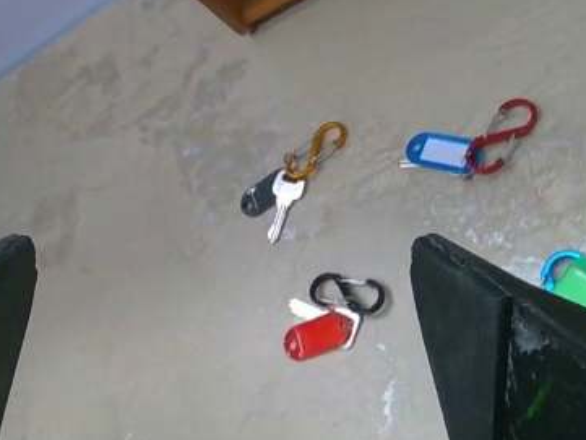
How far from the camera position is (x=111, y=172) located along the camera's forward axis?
57.9cm

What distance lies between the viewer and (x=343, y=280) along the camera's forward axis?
0.411m

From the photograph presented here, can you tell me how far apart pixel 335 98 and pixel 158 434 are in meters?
0.272

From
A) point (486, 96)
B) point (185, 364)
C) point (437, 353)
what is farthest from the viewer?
point (185, 364)

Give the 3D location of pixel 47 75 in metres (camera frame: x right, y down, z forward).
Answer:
(-0.282, -0.166, 0.701)

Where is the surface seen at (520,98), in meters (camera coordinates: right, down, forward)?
(0.134, -0.073, 0.388)

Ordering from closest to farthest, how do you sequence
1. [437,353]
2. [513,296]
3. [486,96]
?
[513,296], [437,353], [486,96]

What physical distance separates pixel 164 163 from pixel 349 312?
0.228 m

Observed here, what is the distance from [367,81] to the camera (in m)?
0.452

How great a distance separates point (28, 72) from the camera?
730 millimetres

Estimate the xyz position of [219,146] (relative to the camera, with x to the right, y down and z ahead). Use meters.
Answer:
(-0.060, -0.059, 0.512)

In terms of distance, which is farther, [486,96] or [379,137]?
[379,137]

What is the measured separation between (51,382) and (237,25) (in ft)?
1.112

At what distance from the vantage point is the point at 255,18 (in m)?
0.508

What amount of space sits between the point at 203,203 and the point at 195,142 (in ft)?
0.200

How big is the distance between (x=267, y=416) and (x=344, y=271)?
0.104 m

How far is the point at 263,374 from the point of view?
42.4 cm

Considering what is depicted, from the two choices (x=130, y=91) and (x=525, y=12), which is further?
(x=130, y=91)

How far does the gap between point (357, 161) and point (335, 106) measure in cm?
5.1

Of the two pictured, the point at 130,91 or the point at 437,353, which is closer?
the point at 437,353

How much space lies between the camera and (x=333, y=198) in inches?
17.22

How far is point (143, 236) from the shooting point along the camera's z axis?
20.77 inches

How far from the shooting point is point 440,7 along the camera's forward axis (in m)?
0.438
